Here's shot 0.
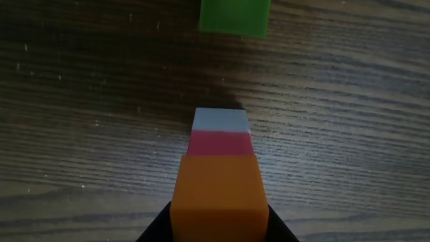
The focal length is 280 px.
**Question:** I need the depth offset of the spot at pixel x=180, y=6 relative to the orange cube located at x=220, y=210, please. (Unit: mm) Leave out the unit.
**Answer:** 50

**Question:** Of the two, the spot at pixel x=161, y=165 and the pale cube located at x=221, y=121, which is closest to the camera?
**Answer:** pale cube located at x=221, y=121

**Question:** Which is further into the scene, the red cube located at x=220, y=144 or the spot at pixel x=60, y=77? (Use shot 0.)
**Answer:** spot at pixel x=60, y=77

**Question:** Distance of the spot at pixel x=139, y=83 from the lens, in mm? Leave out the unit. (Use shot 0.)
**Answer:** 138

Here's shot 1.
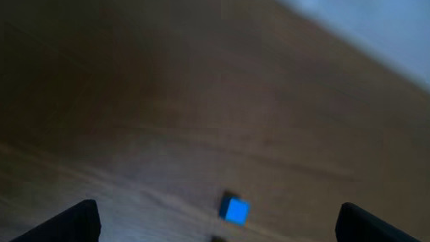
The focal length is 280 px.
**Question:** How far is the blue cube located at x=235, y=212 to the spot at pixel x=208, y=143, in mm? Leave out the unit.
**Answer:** 96

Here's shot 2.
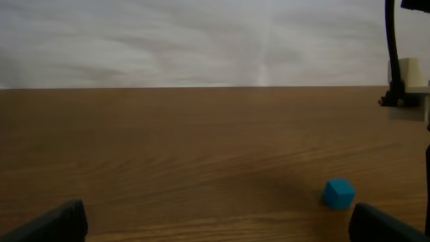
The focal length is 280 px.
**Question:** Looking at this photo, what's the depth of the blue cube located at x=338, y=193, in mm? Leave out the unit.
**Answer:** 336

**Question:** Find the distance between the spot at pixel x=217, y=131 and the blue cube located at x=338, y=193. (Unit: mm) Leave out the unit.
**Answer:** 221

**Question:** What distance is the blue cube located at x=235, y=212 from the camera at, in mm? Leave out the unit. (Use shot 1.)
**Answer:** 345

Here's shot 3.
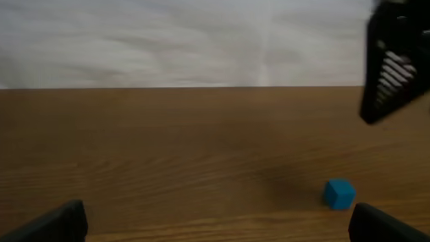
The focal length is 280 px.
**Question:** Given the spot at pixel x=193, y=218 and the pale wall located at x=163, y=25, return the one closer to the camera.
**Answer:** spot at pixel x=193, y=218

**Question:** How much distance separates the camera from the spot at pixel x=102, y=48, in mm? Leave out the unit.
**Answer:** 565

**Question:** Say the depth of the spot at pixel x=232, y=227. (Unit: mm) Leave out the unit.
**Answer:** 310

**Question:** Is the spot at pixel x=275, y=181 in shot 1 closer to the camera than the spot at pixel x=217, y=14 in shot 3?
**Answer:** yes

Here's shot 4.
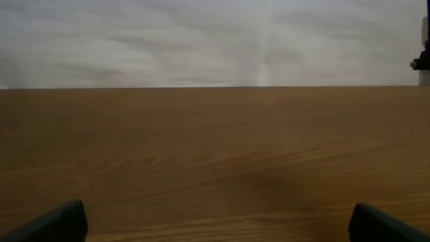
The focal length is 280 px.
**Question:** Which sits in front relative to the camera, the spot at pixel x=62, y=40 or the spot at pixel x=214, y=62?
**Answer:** spot at pixel x=62, y=40

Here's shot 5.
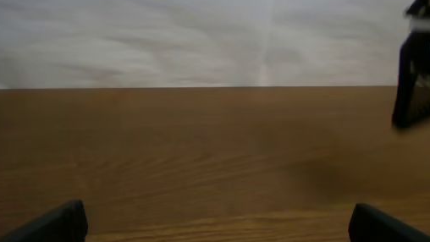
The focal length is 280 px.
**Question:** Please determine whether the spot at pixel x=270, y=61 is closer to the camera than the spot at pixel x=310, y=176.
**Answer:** no

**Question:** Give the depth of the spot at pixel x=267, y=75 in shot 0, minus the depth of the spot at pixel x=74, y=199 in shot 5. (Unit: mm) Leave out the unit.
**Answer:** -191

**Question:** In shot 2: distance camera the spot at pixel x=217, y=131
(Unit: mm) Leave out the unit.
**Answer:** 483

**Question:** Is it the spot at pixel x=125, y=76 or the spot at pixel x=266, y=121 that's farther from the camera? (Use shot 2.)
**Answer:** spot at pixel x=125, y=76

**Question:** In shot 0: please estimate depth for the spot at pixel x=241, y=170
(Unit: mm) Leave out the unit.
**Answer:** 91

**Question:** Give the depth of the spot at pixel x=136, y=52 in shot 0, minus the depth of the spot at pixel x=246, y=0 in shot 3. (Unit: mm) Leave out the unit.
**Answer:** -439

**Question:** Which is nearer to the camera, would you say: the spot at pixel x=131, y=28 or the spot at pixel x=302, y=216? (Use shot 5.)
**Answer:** spot at pixel x=302, y=216

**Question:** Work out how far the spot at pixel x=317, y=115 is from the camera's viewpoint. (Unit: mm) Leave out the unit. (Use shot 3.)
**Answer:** 564

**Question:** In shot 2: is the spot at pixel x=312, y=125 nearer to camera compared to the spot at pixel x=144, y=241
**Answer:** no

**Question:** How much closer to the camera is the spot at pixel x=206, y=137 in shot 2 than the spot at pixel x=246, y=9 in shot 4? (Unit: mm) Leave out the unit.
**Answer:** 116

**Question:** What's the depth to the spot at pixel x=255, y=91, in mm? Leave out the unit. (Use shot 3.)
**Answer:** 647

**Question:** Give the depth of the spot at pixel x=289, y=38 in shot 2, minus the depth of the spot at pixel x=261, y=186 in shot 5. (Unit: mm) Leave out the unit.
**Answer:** 258

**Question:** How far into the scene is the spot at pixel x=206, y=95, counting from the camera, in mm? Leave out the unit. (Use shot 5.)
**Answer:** 613

